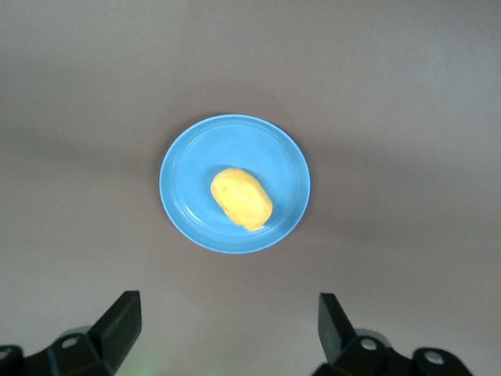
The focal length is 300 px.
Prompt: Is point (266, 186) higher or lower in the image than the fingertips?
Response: higher

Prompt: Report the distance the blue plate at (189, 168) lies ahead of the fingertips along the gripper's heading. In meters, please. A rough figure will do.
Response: 0.25

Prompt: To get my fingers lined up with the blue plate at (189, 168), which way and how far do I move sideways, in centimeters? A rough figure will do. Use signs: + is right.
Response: -7

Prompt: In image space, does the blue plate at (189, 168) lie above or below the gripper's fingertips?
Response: above

